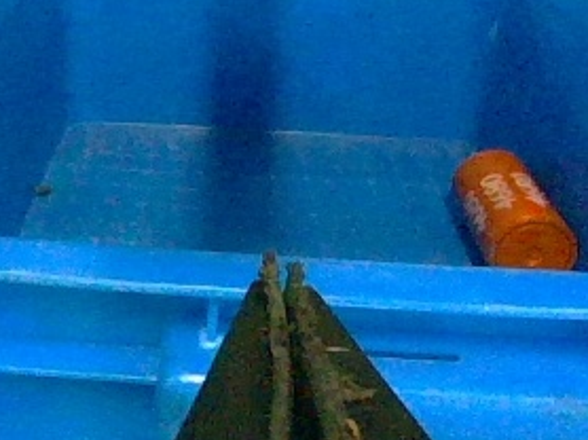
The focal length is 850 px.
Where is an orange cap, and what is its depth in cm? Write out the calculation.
Location: (515, 208)
Edges: (477, 244), (546, 195)
Size in pixels = sqrt((546 - 477)**2 + (244 - 195)**2) = 85 px
True size ~ 4.3 cm
Depth = focal length * true size / size in pixels = 850 * 4.3 / 85 = 43.0 cm
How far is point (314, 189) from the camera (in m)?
0.53
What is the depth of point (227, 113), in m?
0.60
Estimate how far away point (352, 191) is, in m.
0.53
